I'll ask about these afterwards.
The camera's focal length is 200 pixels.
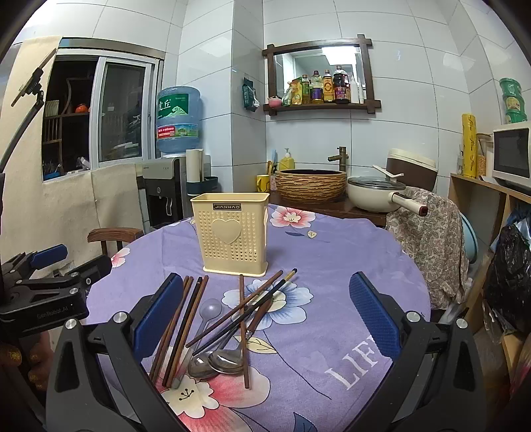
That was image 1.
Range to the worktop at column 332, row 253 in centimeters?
47 cm, roughly.
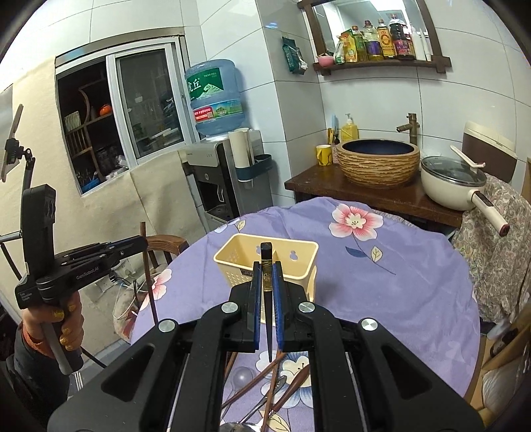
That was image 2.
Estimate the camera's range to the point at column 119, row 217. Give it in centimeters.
Close to 88 cm.
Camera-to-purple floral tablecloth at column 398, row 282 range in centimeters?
33 cm, roughly.
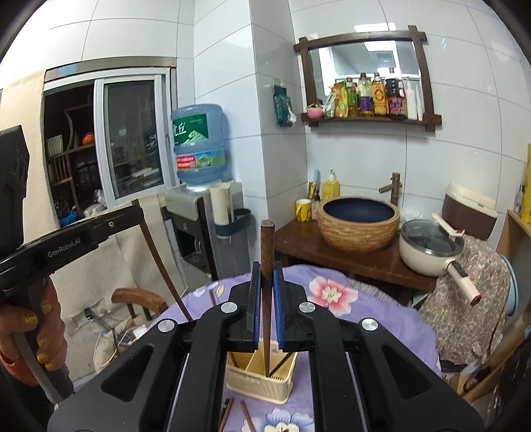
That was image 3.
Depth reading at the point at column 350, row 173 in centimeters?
About 106 cm from the camera.
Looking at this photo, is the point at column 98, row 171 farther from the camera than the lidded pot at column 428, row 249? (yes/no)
Yes.
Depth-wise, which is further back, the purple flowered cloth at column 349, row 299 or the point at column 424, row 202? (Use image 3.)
That would be the point at column 424, row 202.
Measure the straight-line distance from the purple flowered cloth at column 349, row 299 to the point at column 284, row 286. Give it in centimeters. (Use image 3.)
~54 cm
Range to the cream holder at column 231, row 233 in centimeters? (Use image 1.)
Roughly 37 cm from the viewpoint.
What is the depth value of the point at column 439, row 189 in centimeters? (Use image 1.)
That's 94 cm.
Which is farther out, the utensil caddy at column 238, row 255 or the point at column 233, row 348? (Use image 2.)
The utensil caddy at column 238, row 255 is the more distant one.
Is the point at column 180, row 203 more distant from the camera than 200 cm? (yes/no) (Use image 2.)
No.
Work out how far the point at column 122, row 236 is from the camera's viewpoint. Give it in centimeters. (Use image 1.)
I'd say 60 cm.
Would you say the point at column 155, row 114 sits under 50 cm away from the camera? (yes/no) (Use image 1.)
No.
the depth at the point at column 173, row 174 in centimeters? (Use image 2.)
Around 107 cm.
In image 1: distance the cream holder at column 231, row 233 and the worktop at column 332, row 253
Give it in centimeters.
My estimate is 25 cm.
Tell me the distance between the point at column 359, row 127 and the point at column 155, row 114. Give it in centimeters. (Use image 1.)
That's roughly 132 cm.
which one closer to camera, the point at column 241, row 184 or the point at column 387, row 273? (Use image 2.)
The point at column 387, row 273, it seems.
